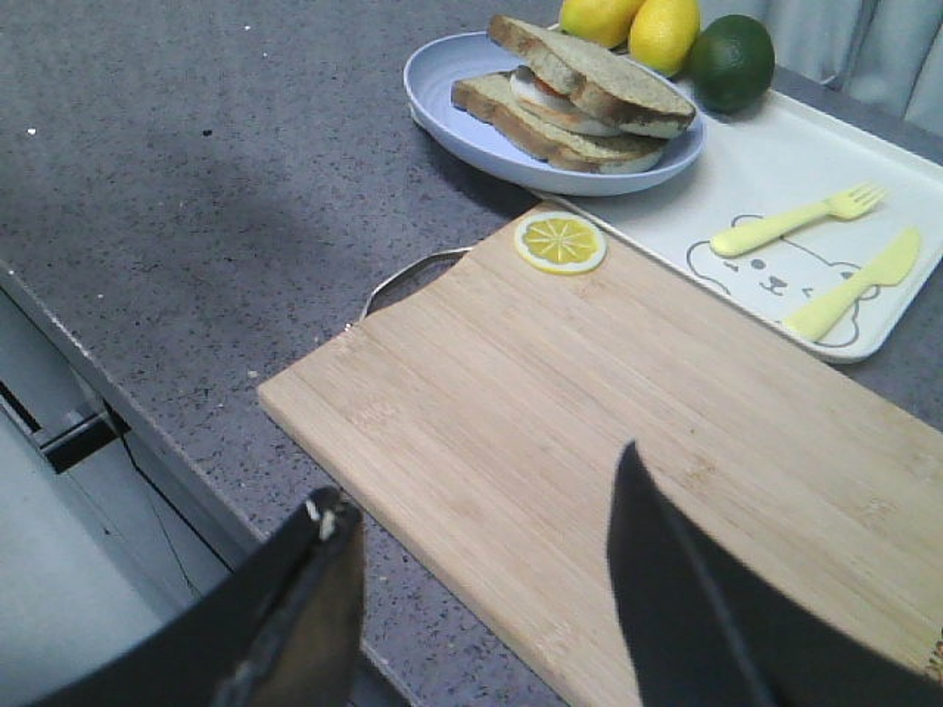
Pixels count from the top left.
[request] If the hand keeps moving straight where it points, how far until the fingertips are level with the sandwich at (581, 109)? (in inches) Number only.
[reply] 17.0
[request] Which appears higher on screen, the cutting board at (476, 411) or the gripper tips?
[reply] the cutting board at (476, 411)
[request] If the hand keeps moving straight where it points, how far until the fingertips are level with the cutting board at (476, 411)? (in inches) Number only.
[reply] 9.1
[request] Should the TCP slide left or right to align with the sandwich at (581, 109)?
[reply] right
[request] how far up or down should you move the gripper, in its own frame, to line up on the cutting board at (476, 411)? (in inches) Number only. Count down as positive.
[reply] 3.7
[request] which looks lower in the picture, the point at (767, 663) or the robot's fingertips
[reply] the point at (767, 663)
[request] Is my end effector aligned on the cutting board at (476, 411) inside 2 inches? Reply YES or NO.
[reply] NO
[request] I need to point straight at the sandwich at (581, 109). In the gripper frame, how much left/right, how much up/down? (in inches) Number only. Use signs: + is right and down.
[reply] 2.9, -1.6
